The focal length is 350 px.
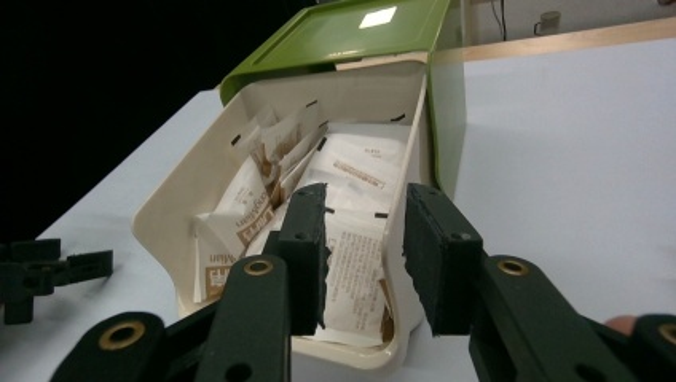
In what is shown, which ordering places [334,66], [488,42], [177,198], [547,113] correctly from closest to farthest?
[177,198]
[334,66]
[547,113]
[488,42]

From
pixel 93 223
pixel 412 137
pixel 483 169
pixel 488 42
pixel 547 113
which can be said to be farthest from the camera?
pixel 488 42

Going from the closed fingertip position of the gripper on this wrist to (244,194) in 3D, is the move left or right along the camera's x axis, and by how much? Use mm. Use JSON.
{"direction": "left", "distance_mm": 69}

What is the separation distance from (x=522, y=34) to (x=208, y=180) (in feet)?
6.138

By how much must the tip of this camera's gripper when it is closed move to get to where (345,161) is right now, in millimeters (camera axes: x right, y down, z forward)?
(-4, -24, 100)

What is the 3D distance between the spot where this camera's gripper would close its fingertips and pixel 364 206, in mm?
82

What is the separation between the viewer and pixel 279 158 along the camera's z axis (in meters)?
0.240

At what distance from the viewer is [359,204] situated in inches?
7.64

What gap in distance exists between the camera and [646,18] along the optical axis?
56.81 inches

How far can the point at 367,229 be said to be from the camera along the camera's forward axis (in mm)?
183

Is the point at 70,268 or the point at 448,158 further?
the point at 70,268

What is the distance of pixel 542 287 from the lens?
0.209ft

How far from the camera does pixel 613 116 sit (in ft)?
0.922

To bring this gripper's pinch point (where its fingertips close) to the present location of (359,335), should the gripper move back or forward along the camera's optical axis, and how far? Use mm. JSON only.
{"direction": "forward", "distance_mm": 52}

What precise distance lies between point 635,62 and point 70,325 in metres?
0.557

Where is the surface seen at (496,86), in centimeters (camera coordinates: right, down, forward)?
(16.6, -10.8, 35.9)

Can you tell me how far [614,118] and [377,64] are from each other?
21.5 cm

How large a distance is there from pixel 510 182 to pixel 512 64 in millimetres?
186

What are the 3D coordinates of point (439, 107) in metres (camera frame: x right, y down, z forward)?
(0.057, -0.047, 0.195)

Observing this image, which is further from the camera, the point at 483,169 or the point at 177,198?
the point at 483,169

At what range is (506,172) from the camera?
10.71 inches

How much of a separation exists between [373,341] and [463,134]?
206mm

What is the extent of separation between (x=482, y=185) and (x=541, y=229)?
56 millimetres

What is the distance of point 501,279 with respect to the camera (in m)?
0.066

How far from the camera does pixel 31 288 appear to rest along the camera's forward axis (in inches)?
10.24

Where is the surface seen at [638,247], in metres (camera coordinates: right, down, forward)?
(0.177, 0.034, 0.202)
